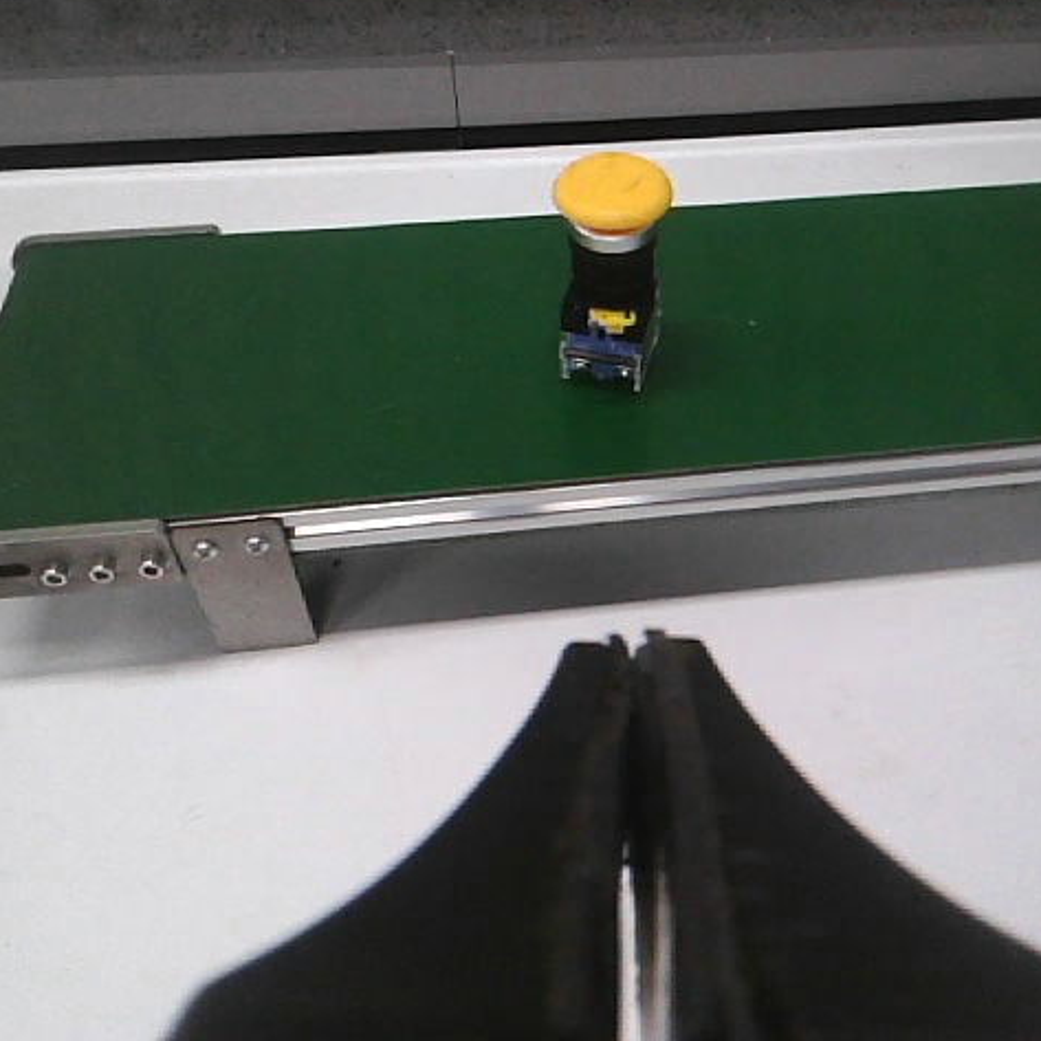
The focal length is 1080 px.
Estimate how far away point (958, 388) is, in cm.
37.9
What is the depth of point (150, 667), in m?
0.377
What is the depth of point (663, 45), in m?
0.572
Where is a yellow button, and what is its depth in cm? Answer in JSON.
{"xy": [608, 192], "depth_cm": 32.7}
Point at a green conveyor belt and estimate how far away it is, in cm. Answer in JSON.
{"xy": [318, 368], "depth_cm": 38.2}
